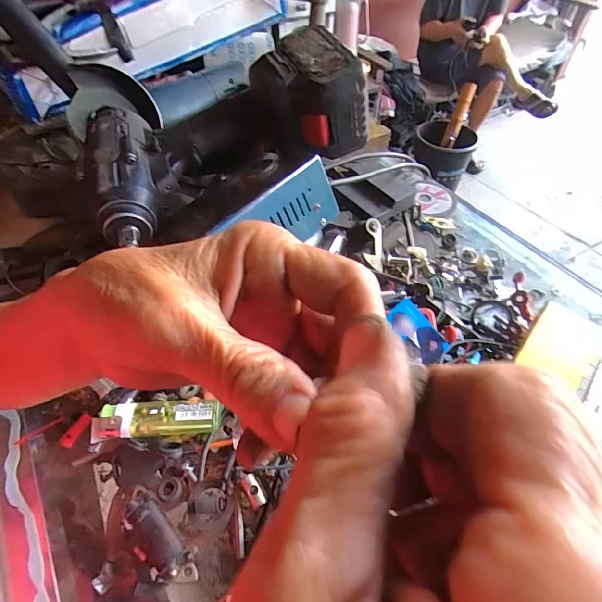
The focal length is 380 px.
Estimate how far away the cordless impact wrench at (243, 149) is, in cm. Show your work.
Opposite edges: (88, 197), (366, 85)
Physical size parallel to the image plane ≈ 27.5 cm
Size in the image = √((366 − 88)² + (197 − 85)²) = 300 px
Depth = focal length × physical size ÷ size in the image = 380 × 27.5 ÷ 300 = 34.8 cm
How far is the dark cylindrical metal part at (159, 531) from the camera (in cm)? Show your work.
Opposite edges: (130, 494), (196, 581)
Physical size parallel to the image plane ≈ 6.9 cm
Size in the image = √((196 − 130)² + (581 − 494)²) = 109 px
Depth = focal length × physical size ÷ size in the image = 380 × 6.9 ÷ 109 = 24.1 cm
